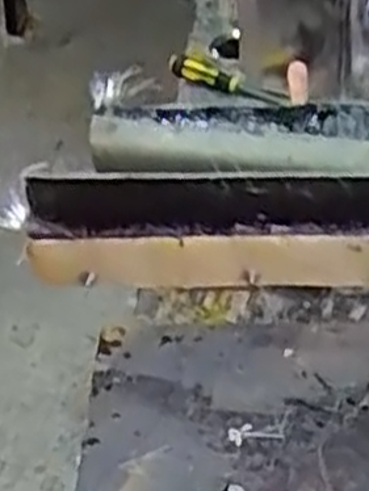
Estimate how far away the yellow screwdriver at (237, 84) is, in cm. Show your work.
Edge pixels: (169, 63), (289, 99)
Physical size across the view ~ 16.0 cm
Apparent size = sqrt((289 - 169)**2 + (99 - 63)**2) = 125 px
Focal length ~ 970 px
Distance from the camera = focal length * physical size / apparent size = 970 * 16.0 / 125 = 124.2 cm
